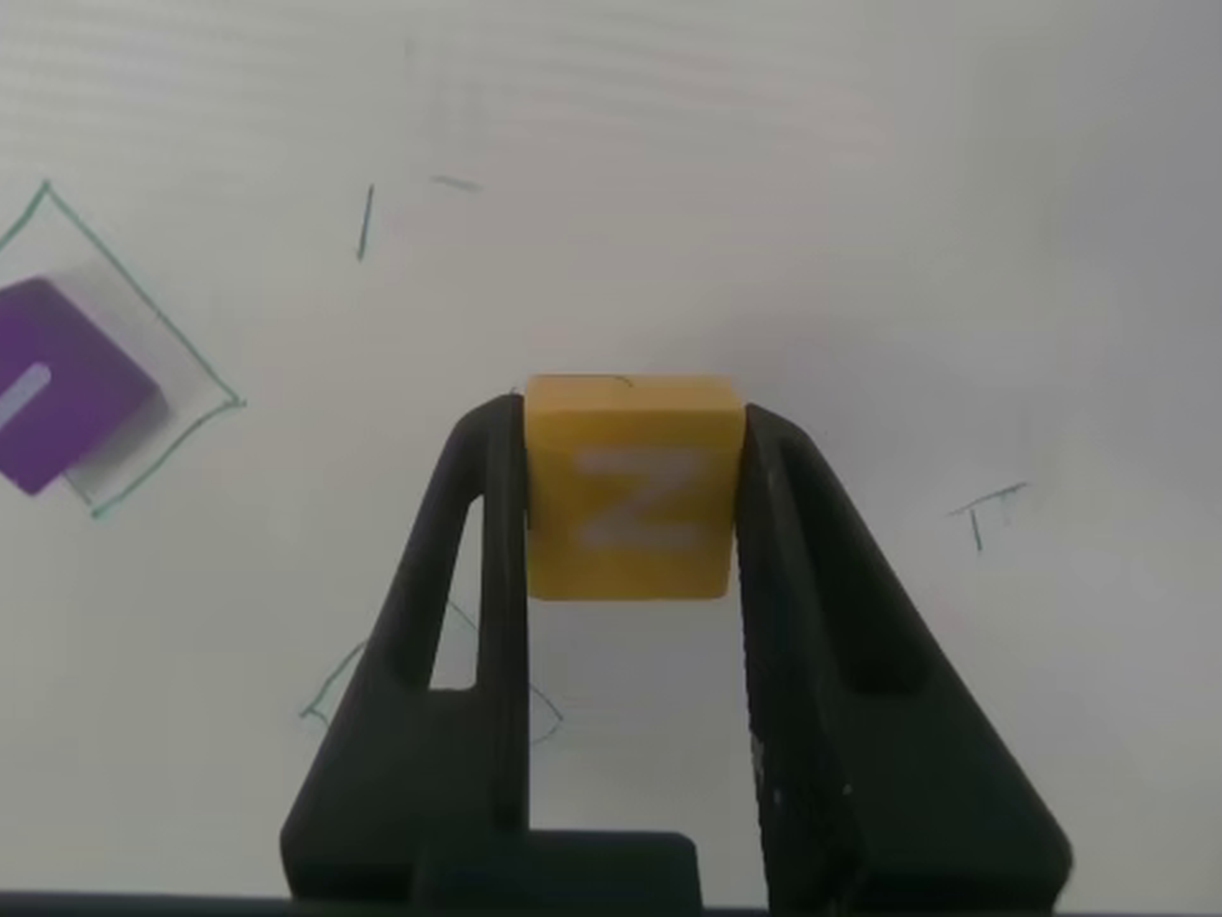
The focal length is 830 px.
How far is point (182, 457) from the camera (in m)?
0.174
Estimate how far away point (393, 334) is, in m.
0.166
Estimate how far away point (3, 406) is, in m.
0.153
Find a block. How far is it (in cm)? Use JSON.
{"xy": [632, 436], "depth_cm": 11.5}
